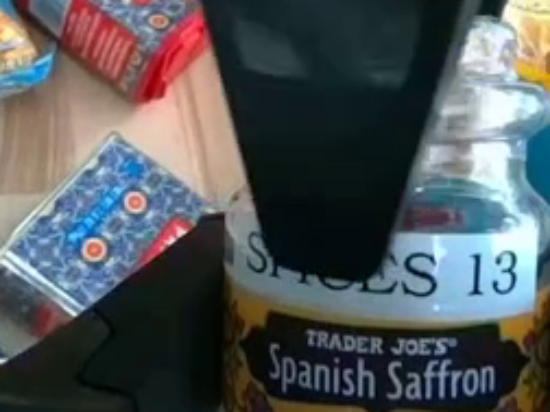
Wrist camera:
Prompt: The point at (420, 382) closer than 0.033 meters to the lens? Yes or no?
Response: No

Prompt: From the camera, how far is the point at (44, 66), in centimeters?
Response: 27.6

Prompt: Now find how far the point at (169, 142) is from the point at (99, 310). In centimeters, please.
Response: 24.6

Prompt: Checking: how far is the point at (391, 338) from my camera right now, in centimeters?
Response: 7.4

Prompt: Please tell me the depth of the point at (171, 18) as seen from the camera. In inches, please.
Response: 11.3

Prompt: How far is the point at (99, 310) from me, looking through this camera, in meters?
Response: 0.076

